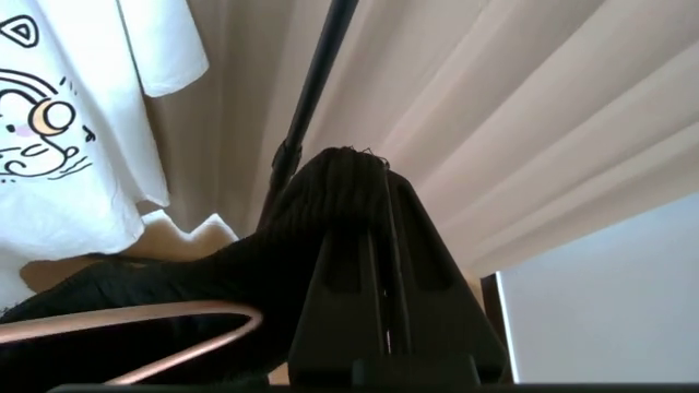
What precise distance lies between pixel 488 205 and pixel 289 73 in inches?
25.49

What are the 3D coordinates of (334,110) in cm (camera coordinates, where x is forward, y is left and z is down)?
(70.1, 2.5, -17.8)

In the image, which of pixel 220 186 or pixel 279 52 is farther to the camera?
pixel 220 186

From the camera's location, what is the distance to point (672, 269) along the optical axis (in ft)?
2.79

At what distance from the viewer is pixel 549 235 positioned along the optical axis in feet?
3.60

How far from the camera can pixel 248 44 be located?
1.810ft

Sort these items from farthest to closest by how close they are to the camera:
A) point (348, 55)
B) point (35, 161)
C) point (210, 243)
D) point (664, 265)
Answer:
point (210, 243)
point (664, 265)
point (348, 55)
point (35, 161)

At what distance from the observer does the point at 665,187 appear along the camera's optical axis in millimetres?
811

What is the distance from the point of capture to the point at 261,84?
599mm

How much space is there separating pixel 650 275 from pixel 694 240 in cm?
12.7

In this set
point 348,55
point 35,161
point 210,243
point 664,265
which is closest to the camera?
point 35,161

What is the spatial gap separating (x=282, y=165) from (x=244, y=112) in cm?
31.3

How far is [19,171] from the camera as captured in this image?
1.552 feet

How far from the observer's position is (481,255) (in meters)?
1.31

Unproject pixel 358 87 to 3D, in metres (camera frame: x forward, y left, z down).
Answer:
(0.632, -0.020, -0.202)

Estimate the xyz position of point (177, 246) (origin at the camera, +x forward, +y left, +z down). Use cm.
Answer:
(113.9, 55.5, 15.0)

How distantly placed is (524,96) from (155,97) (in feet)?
2.02

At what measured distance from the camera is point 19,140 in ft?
1.42

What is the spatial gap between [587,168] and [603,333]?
20.58 inches

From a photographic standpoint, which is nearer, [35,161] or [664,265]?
[35,161]

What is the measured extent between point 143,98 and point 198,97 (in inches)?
4.81

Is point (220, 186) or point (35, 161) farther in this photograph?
point (220, 186)

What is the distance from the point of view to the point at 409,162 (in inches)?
30.90
